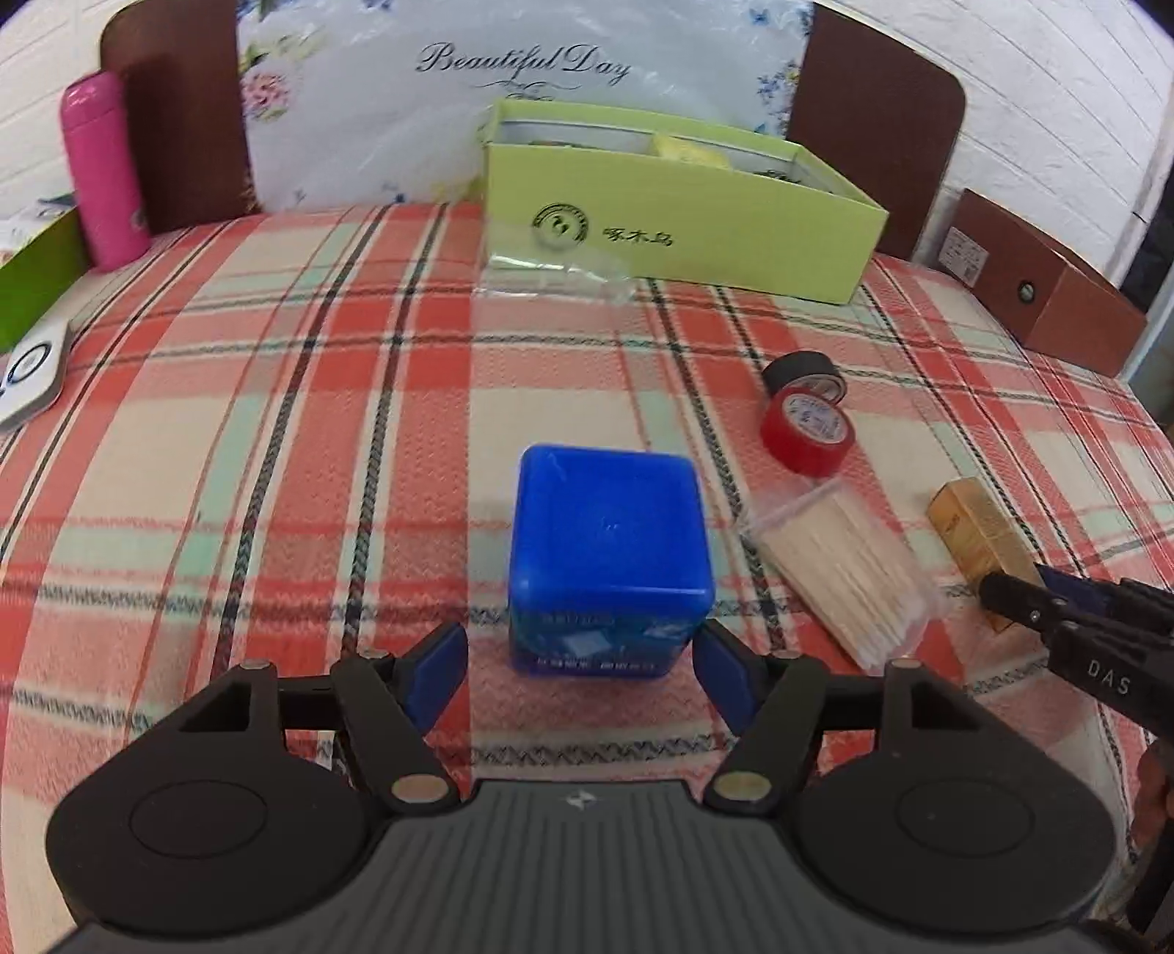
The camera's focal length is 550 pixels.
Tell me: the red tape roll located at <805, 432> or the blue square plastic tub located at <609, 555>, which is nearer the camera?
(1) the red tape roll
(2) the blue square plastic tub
2
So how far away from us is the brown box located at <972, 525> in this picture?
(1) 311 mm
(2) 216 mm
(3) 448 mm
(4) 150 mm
2
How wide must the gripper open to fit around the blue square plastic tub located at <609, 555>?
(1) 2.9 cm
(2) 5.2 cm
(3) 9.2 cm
2
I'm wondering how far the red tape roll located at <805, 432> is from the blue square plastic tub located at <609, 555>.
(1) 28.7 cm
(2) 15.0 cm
2
